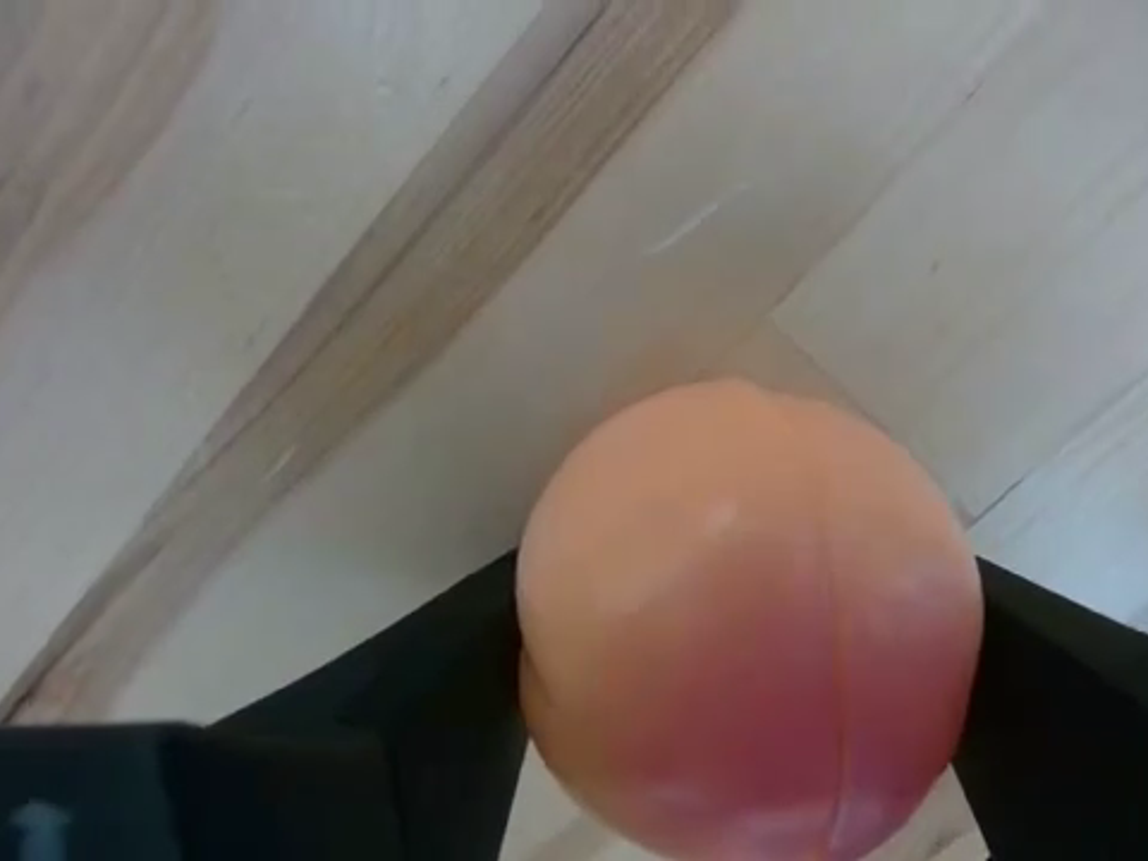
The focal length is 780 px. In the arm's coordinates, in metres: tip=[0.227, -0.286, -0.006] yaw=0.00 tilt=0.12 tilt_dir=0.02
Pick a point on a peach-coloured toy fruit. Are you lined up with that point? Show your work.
Peach-coloured toy fruit: pixel (749, 608)
Where the gripper would land: (719, 574)
Error right in the image ~ -0.004 m
Error up in the image ~ 0.015 m, ignoring height (the point only appears below the landing spot because of the viewpoint)
Image right, in the arm's axes = (cos(yaw), sin(yaw)) = (cos(0.00), sin(0.00)) = (1.000, 0.000)
Image up, in the arm's axes = (-sin(yaw), cos(yaw)) = (0.000, 1.000)
Move = error right * image right + error up * image up = -0.004 * (1.000, 0.000) + 0.015 * (0.000, 1.000) = (-0.004, 0.015) m
Target = tip + move = (0.227, -0.286) + (-0.004, 0.015) = (0.223, -0.271) m
Length of the move = sqrt((-0.004)**2 + 0.015**2) = 0.016 m
Lined up (within 0.02 m)? 0.016 < 0.02, so yes
